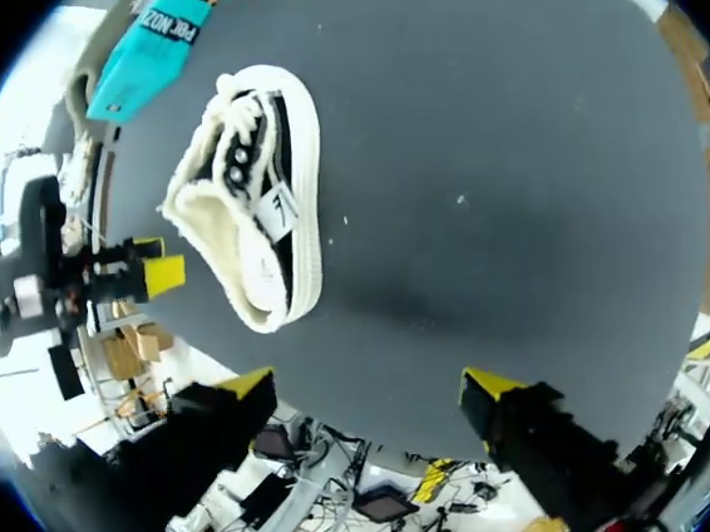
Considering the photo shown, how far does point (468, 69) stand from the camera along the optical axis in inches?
6.62

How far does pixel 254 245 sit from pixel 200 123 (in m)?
0.273

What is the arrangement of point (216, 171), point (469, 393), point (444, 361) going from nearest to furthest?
1. point (469, 393)
2. point (216, 171)
3. point (444, 361)

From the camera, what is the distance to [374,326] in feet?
0.734

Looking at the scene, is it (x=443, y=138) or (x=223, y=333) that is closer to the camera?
(x=443, y=138)

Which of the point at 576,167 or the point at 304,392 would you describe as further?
the point at 304,392

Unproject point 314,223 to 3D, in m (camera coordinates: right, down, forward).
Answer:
(-0.036, -0.037, 0.229)

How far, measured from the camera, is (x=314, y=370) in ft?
0.828

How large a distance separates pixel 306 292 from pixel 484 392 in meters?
0.174

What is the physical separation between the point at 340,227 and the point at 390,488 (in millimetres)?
1012

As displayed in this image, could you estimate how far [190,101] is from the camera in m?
0.305

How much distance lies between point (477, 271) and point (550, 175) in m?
0.103

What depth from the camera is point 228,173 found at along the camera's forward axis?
15.1 centimetres

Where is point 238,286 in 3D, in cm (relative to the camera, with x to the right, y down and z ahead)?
(-10.4, 1.8, 21.9)

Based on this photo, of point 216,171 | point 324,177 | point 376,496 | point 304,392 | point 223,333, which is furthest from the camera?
point 376,496

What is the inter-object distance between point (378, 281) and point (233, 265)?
0.129 meters

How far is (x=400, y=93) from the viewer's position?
194mm

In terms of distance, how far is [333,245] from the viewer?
23.1 centimetres

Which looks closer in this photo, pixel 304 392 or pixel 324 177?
pixel 324 177

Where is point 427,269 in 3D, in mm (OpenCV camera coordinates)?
(57, 2, 203)

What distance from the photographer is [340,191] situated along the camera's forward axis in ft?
0.735

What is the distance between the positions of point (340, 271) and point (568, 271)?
0.196m

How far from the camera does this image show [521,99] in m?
0.156
